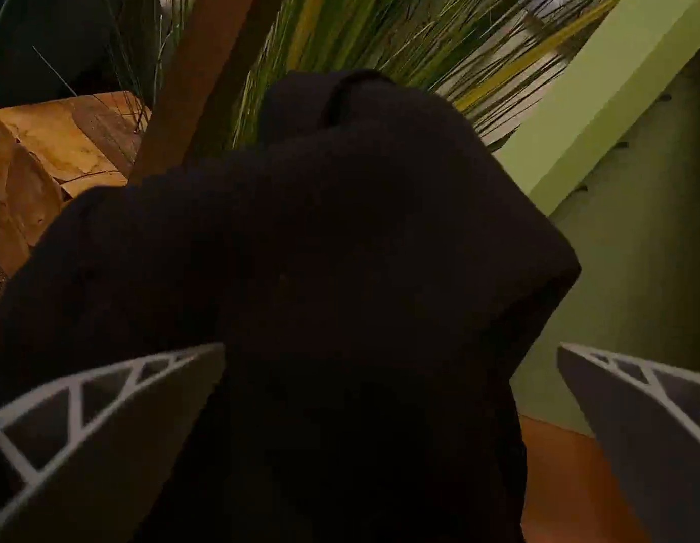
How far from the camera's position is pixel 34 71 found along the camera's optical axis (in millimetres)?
1026

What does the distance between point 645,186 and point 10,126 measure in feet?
3.619

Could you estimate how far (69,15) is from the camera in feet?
3.420

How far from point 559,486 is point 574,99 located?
0.291m

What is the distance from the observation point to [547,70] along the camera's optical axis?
1.952 feet

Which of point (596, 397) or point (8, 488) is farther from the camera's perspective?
point (596, 397)

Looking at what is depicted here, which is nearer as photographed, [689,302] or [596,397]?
[596,397]

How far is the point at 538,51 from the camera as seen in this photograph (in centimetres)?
57.9

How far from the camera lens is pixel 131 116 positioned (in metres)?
1.090

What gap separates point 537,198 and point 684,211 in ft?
0.377

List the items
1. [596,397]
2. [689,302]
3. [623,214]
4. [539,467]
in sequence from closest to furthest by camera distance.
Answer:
[596,397] < [623,214] < [689,302] < [539,467]

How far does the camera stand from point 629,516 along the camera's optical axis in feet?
1.200

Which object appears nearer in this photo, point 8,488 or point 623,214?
point 8,488

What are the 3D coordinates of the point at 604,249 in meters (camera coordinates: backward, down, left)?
(-0.286, -0.011, -0.155)

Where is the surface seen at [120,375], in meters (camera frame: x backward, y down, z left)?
(-0.087, 0.018, 0.040)

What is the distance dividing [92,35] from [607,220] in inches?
53.36

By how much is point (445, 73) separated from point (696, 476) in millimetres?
699

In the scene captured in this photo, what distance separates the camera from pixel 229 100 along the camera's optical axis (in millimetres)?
520

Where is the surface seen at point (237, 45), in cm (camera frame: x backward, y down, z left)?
(-46.7, -22.1, 11.4)

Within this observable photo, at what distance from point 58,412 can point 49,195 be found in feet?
3.357

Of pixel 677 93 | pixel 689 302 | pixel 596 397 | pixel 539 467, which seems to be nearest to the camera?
pixel 596 397

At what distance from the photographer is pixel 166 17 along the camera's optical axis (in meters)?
0.796

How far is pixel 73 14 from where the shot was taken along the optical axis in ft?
3.461
